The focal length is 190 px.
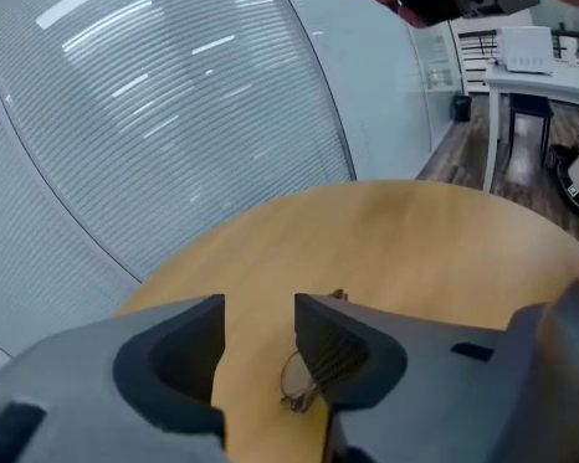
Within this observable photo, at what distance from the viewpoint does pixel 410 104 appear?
1.072m

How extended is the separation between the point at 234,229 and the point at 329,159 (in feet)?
1.974

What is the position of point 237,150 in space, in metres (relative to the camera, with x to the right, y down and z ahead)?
(-0.180, -0.287, 0.607)

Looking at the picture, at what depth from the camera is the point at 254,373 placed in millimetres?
226

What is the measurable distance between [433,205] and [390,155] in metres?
1.009

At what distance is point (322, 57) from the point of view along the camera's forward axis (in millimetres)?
598

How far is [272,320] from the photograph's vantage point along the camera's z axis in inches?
10.89

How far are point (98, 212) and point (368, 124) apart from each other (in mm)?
1267

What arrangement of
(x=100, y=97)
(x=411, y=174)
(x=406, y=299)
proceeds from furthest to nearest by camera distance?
(x=411, y=174) > (x=100, y=97) > (x=406, y=299)

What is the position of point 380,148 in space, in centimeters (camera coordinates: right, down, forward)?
(56.4, -48.2, 102.6)

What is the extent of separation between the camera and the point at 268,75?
53.7 cm

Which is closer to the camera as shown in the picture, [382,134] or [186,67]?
[186,67]

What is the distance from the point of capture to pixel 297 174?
31.22 inches

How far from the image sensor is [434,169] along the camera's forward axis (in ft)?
4.959

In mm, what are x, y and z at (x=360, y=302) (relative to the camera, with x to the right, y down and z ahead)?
(98, 97, 251)

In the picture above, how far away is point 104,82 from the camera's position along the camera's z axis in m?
0.277

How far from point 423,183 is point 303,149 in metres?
0.525

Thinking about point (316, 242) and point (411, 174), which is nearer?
point (316, 242)

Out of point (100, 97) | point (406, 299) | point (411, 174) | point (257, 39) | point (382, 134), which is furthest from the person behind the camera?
point (411, 174)

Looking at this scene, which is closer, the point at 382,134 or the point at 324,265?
the point at 324,265

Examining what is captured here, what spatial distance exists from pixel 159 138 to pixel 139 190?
0.599 ft

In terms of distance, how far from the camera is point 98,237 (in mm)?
441

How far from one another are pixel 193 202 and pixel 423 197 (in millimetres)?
654
